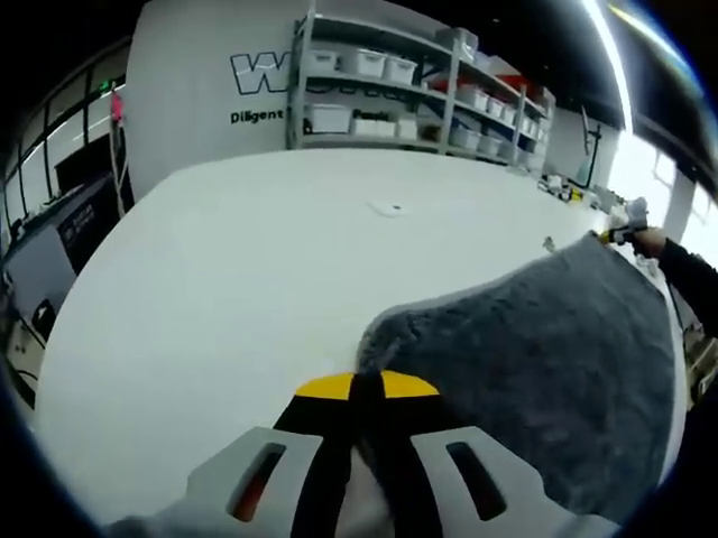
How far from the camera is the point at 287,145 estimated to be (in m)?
2.090

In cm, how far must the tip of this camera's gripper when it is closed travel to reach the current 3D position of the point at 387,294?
7.1

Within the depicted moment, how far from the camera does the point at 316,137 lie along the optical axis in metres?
1.806

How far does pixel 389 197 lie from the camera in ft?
1.233

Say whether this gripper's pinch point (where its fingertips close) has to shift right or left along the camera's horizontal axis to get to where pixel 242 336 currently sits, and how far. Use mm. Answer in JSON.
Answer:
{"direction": "left", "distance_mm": 76}

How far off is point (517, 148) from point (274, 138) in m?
3.674

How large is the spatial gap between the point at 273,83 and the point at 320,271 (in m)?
2.407

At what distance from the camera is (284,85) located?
1.688m

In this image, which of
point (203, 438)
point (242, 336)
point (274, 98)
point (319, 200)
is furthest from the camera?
point (274, 98)

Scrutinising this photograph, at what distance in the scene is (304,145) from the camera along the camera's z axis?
6.676 ft

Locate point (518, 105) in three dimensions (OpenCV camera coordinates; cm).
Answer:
(225.9, -236.5, 228.3)

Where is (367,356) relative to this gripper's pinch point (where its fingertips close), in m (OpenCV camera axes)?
(0.005, 0.000, 0.004)

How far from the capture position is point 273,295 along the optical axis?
0.170m

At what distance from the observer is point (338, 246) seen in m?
0.236

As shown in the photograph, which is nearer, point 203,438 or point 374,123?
point 203,438

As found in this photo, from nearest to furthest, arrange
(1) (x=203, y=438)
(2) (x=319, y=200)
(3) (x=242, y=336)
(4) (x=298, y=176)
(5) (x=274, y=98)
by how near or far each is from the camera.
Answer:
(1) (x=203, y=438) < (3) (x=242, y=336) < (2) (x=319, y=200) < (4) (x=298, y=176) < (5) (x=274, y=98)

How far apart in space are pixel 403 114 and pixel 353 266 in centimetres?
259.5

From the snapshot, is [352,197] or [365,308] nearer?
[365,308]

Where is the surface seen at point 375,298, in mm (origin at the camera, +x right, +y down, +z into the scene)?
(9, 23, 179)

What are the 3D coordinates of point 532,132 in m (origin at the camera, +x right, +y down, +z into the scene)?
(2.854, -2.295, 2.765)

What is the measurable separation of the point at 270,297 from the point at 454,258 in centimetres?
18.3

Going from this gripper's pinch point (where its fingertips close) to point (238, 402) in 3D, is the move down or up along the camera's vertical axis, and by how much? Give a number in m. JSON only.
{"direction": "down", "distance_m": 0.021}

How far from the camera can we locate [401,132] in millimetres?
2177

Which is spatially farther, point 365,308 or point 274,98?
point 274,98

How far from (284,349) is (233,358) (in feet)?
0.108

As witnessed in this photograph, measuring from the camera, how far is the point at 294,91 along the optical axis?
5.693 ft

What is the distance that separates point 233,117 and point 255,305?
238.5 centimetres
